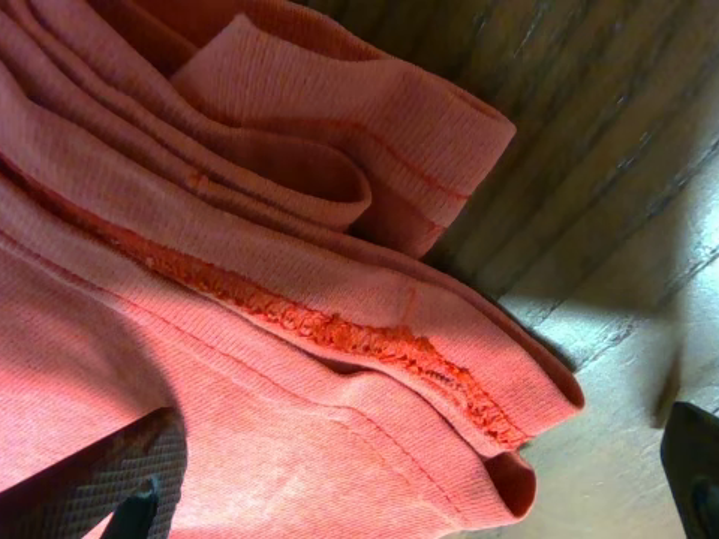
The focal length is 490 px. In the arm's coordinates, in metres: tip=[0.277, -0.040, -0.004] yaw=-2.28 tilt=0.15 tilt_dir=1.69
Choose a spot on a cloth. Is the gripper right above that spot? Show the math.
Cloth: at (216, 166)
Spot straight below the gripper: (419, 440)
Error right in the image: about -0.023 m
Error up in the image: about 0.059 m
Image right, in the arm's axes = (cos(yaw), sin(yaw)) = (cos(-2.28), sin(-2.28)) = (-0.651, -0.759)
Image up, in the arm's axes = (-sin(yaw), cos(yaw)) = (0.759, -0.651)
Move = error right * image right + error up * image up = -0.023 * (-0.651, -0.759) + 0.059 * (0.759, -0.651) = (0.060, -0.021) m
New position = tip + move = (0.277, -0.040) + (0.060, -0.021) = (0.337, -0.061) m
Length of the move = sqrt(0.060^2 + (-0.021)^2) = 0.064 m
Lined up (within 0.02 m)? 0.064 >= 0.02, so no
